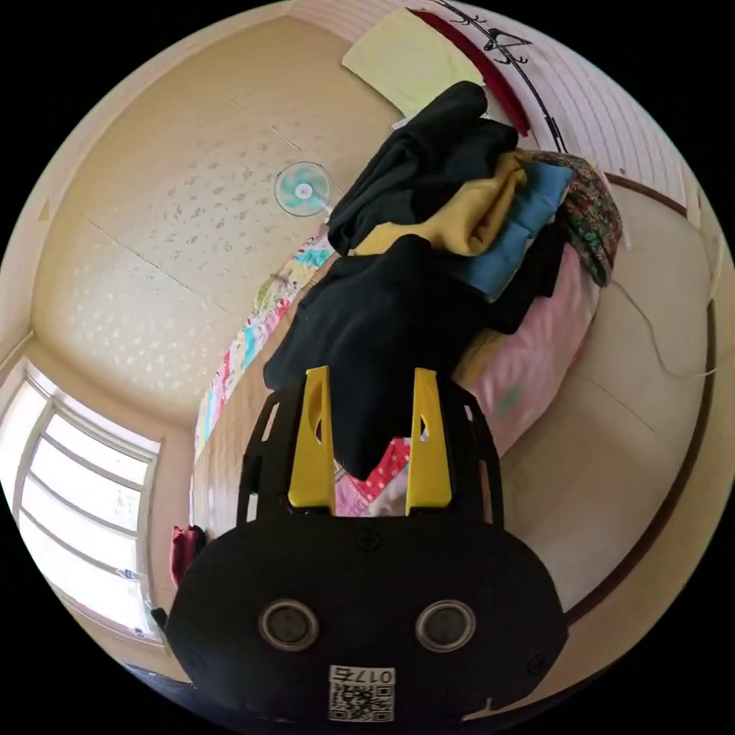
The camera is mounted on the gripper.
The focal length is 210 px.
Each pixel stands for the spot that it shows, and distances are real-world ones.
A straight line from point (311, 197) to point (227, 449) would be 61.8 inches long.
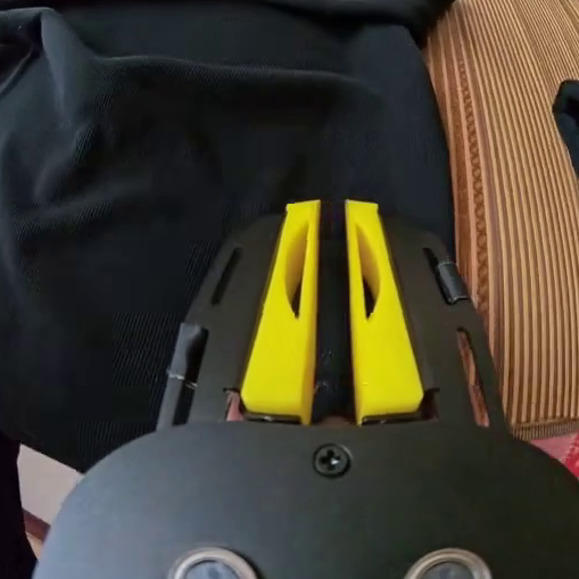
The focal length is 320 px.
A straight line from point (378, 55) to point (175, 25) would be 7.1 inches long.
